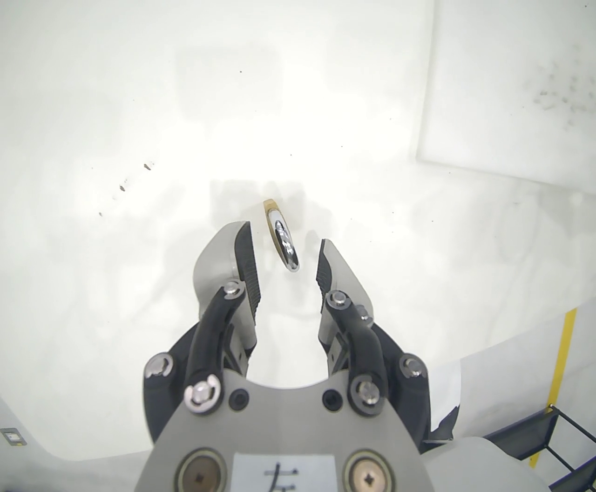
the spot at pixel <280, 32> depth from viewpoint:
5.4 inches
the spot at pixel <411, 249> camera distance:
7.5 inches
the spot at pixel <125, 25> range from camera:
4.9 inches
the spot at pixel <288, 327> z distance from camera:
7.7 inches
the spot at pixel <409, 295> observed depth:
8.0 inches
